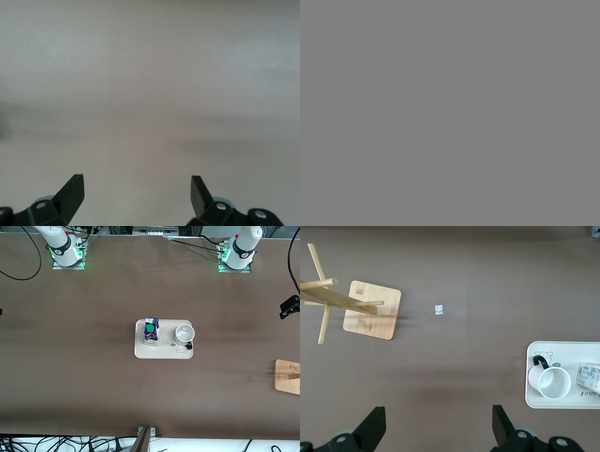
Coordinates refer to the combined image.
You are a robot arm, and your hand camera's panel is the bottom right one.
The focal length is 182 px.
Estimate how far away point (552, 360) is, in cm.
59.1
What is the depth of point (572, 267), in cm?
57.9
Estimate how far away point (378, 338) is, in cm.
58.3
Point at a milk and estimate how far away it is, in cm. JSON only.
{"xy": [589, 376], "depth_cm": 56.3}
